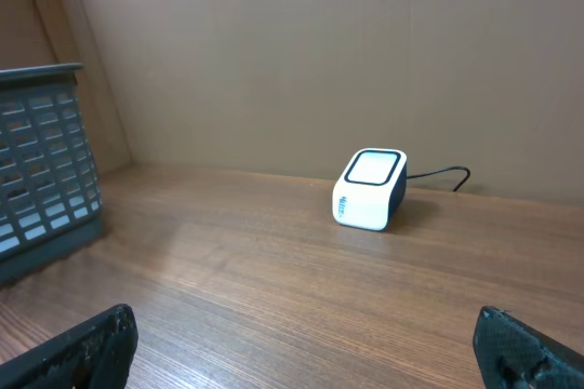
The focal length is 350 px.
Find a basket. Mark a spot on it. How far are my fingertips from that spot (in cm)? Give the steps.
Where the fingertips would meet: pixel (305, 322), depth ≈ 9.5 cm
Basket: pixel (31, 192), depth ≈ 51.1 cm
Forward = object depth - fingertip depth = 51.1 - 9.5 = 41.6 cm
Right of the fingertips ≈ -40.3 cm
Down from the fingertips ≈ -3.6 cm
Straight-line distance = sqrt(forward^2 + right^2 + down^2) = sqrt(41.6^2 + (-40.3)^2 + (-3.6)^2) = 58.0 cm
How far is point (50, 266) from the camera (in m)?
0.537
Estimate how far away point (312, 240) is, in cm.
51.6
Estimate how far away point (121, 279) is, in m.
0.479
